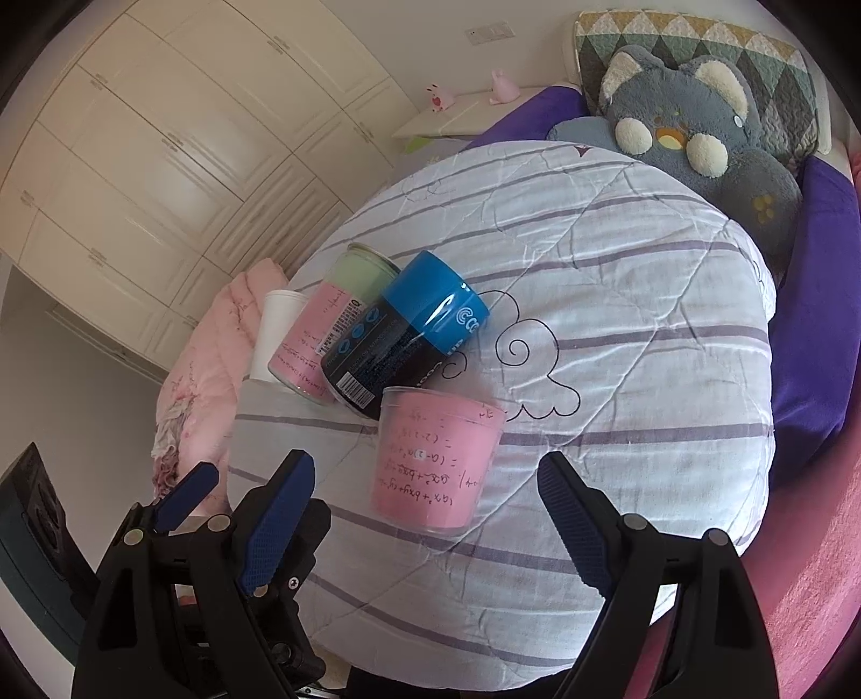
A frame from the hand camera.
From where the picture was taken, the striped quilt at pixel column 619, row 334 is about 175 mm away.
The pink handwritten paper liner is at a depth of 151 mm.
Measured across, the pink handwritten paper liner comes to 57 mm.
